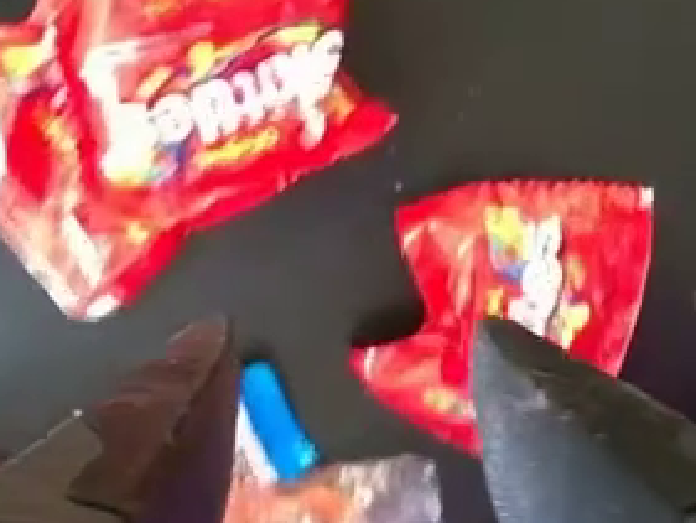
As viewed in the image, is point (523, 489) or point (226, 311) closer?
point (523, 489)

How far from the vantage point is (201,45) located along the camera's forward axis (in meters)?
0.176

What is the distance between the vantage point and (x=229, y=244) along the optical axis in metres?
0.209

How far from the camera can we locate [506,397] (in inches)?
3.62

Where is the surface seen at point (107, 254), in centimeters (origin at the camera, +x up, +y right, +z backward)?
(0.2, -5.9, -19.3)

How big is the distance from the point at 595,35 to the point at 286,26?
82 mm

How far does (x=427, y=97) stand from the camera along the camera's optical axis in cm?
20.6

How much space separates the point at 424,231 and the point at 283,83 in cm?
5.1

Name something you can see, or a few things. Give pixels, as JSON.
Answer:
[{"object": "red packet", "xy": [521, 301]}]

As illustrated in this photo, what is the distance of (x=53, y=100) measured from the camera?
180 mm

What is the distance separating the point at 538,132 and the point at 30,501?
6.94 inches

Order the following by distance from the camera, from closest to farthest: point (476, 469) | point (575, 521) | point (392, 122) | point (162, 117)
point (575, 521), point (162, 117), point (392, 122), point (476, 469)

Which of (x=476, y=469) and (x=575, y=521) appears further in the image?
(x=476, y=469)

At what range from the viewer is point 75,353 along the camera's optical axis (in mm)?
211

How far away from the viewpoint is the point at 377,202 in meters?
0.210

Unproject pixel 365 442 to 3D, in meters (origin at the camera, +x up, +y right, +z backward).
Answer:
(-0.049, 0.004, -0.224)

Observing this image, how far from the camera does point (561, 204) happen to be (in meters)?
0.205

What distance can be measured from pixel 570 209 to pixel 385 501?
9.3cm
